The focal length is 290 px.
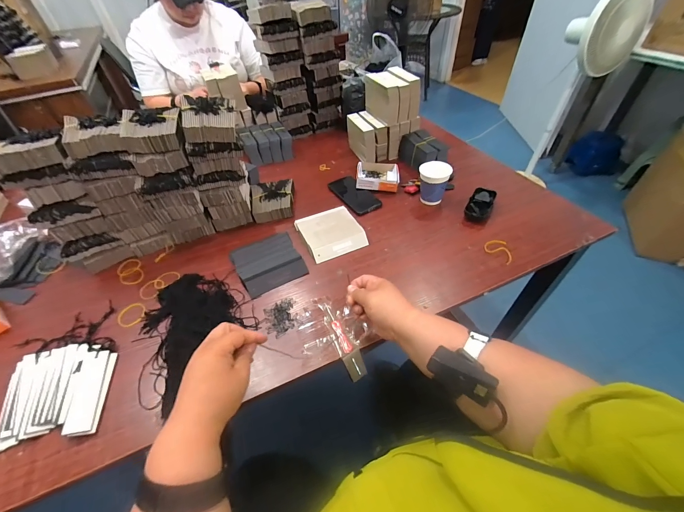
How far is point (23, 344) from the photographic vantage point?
54.0 cm

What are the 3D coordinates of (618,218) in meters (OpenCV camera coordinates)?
(1.942, -0.261, 2.068)

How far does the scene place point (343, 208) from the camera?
720mm

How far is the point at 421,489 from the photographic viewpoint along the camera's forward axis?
243mm

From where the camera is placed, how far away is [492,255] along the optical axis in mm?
632

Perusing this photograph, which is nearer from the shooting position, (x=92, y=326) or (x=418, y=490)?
(x=418, y=490)

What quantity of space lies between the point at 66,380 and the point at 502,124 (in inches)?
104.73

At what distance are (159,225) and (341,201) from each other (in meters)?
0.435

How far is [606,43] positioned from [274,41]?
1291mm

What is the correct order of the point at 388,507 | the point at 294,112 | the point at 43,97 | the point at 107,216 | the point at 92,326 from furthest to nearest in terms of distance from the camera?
1. the point at 43,97
2. the point at 294,112
3. the point at 107,216
4. the point at 92,326
5. the point at 388,507

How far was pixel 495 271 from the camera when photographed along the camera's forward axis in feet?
1.987

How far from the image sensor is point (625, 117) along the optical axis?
1812 mm

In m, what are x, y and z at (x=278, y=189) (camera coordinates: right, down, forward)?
(-0.167, -0.176, 0.779)

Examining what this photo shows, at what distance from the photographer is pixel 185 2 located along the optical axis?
938mm

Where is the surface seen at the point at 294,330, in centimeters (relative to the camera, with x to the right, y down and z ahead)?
(-8.6, 13.5, 53.4)

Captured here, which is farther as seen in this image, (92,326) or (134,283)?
(134,283)

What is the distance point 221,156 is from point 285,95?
17.86 inches

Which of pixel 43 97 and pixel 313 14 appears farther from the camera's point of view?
pixel 43 97

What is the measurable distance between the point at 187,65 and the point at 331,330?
3.901 ft

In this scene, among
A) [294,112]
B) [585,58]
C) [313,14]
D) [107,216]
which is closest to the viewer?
[107,216]

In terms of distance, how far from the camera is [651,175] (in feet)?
5.169

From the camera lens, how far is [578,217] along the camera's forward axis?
68.2 centimetres

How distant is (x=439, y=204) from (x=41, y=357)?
2.818ft
